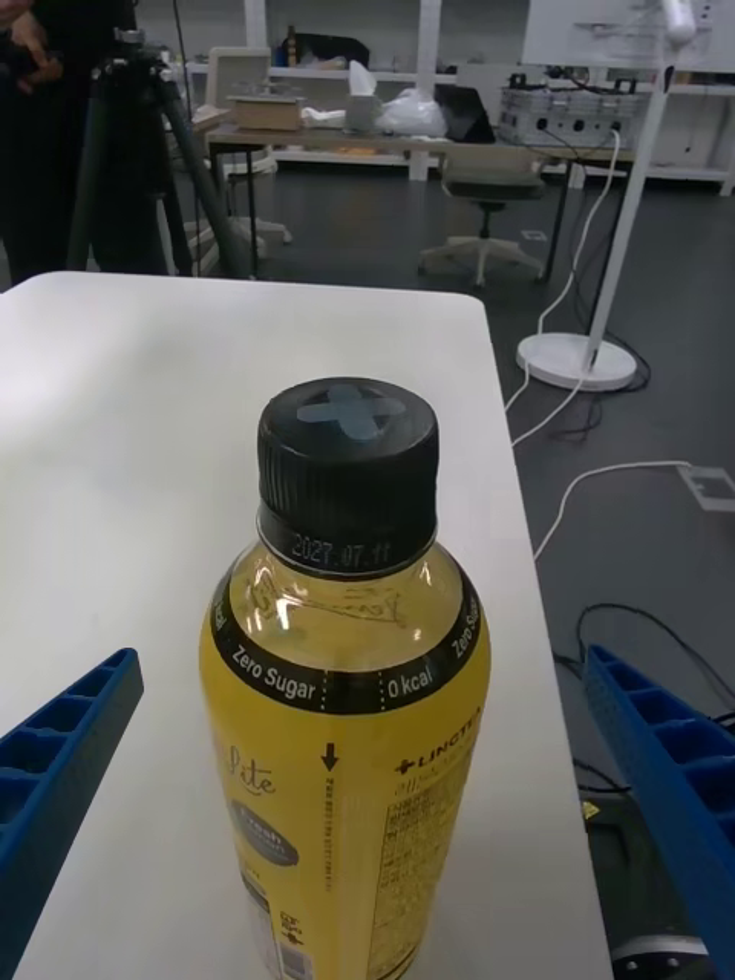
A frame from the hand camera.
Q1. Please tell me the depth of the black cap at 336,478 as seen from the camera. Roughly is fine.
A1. Roughly 9 centimetres

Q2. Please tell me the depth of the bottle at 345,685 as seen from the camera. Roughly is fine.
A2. Roughly 10 centimetres

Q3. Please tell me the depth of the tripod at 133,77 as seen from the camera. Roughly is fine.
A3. Roughly 117 centimetres

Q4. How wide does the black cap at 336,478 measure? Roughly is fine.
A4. Roughly 3 centimetres

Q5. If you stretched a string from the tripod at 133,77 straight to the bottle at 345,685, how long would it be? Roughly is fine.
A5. Roughly 144 centimetres

